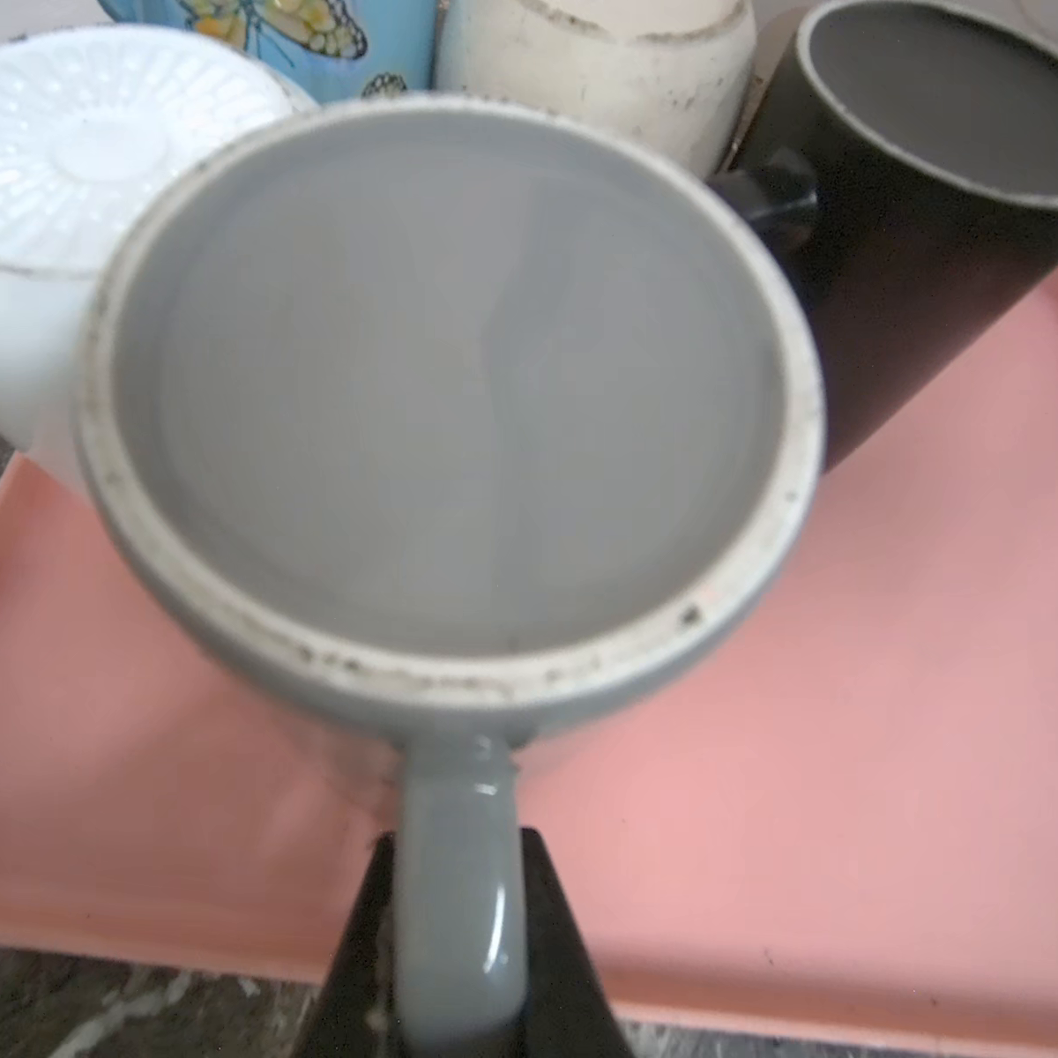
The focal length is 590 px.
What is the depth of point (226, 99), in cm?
11.9
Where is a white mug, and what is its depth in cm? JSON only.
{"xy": [642, 68], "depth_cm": 13.6}
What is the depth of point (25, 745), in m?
0.143
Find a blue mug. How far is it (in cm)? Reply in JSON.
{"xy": [348, 49], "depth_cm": 14.4}
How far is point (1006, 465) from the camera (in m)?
0.212
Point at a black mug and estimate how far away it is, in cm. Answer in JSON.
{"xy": [935, 156], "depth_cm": 12.1}
